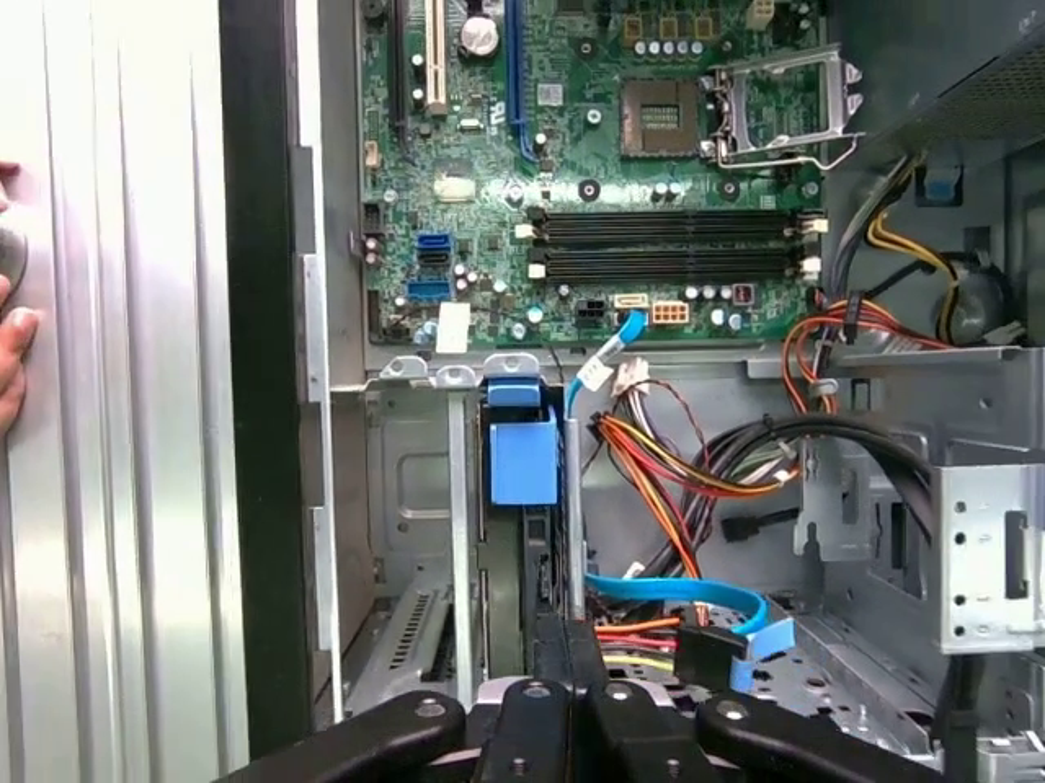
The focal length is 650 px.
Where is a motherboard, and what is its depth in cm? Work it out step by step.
Pixel: (552, 183)
Opposite edges: (364, 174), (820, 174)
Apparent size = 820 - 364 = 456 px
Physical size ≈ 24.4 cm
Distance from the camera = focal length · physical size / apparent size = 650 · 24.4 / 456 = 34.8 cm
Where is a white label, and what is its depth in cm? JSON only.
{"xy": [454, 314], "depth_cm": 28.9}
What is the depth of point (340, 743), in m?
0.096
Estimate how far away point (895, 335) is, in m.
0.310
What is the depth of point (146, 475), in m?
0.363
